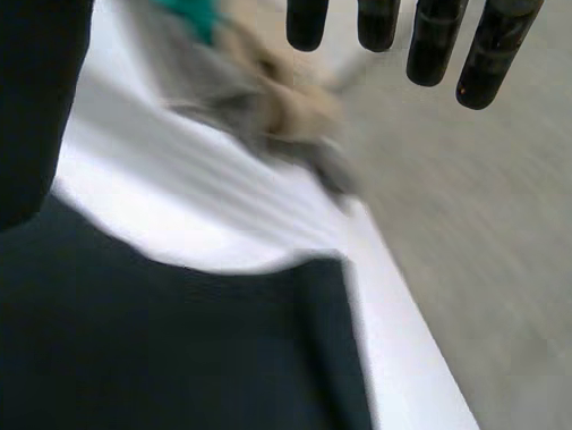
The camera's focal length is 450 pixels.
From the point at (460, 229), how far is the point at (552, 315)? (in inches)
6.5 inches
How far is the point at (460, 229) from me, looking through this camera? (in inches)
25.6 inches
How far off is the point at (366, 224) from whoever took this picture? (in inches)
27.7 inches
the depth at the point at (548, 368)? (in inches)
20.6 inches
Quick one: depth of the point at (257, 160)? (in inches)
19.4 inches
Between the point at (570, 78) and the point at (286, 249), which is further from where the shot was taken?
The point at (570, 78)
How far back from the lens is the point at (552, 315)? (in inches)
21.2 inches
